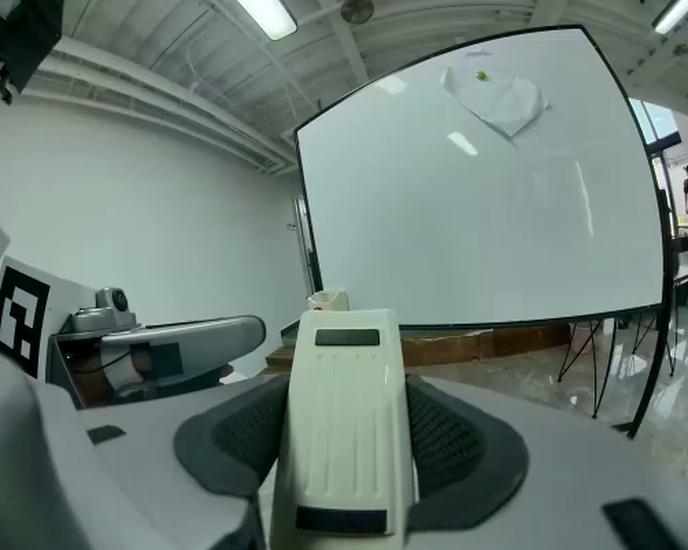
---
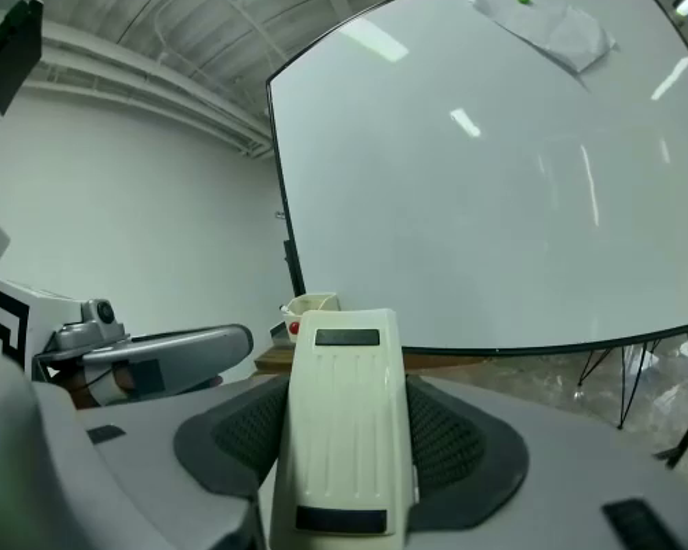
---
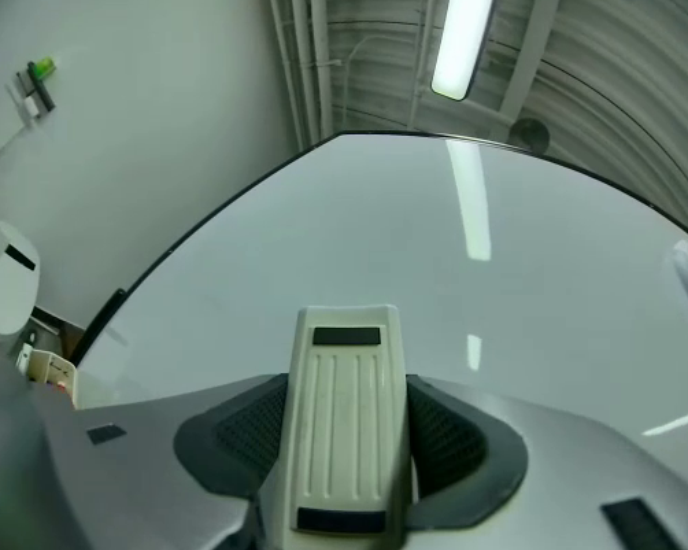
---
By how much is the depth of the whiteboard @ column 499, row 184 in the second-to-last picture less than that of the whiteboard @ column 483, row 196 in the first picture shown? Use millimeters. 189 mm
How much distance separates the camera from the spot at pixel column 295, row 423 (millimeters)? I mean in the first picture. 75 mm
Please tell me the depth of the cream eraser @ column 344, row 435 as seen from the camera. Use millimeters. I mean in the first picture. 72 mm
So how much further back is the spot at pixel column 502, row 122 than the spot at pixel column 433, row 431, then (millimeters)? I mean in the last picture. 710 mm
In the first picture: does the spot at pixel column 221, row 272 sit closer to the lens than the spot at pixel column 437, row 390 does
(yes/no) No
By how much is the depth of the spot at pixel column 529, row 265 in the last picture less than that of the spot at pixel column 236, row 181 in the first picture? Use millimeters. 2048 mm
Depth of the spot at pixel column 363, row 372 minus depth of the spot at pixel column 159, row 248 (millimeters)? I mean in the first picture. -1283 mm
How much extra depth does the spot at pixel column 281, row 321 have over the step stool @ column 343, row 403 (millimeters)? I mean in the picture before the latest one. 2558 mm
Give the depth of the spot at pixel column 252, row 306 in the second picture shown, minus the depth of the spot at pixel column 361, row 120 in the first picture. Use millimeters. 1560 mm
